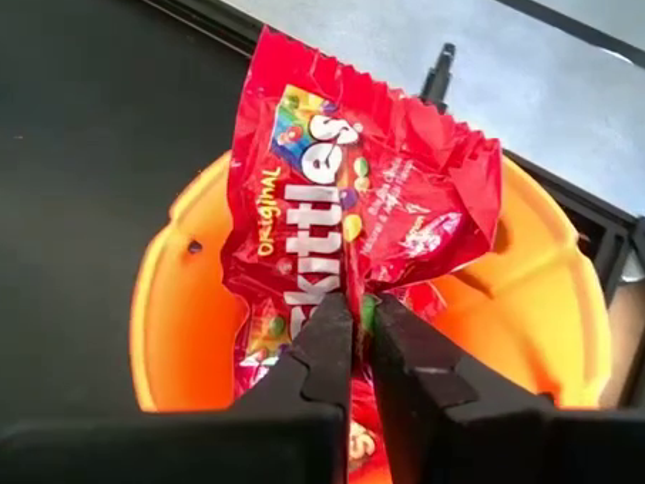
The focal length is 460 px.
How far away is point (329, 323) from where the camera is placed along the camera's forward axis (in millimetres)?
87

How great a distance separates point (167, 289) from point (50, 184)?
211mm

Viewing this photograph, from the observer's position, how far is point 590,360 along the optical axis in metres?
0.188

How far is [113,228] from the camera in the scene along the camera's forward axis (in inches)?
12.45

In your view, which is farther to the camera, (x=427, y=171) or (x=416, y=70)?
(x=416, y=70)

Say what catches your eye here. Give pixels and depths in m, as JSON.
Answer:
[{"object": "orange bowl", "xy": [543, 345], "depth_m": 0.205}]

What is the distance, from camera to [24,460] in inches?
1.36

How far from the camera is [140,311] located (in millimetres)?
166

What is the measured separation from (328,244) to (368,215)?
1.2cm

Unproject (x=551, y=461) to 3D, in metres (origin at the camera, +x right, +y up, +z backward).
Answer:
(0.019, -0.018, -0.038)

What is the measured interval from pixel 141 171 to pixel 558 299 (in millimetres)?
279

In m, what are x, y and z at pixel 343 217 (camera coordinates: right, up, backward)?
(0.005, 0.006, -0.110)

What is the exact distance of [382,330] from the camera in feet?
0.288

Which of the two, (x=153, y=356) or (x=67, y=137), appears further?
(x=67, y=137)

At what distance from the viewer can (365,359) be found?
98 mm

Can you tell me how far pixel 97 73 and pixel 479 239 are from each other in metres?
0.357

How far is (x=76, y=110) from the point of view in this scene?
34.8cm

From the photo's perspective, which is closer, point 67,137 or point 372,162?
point 372,162
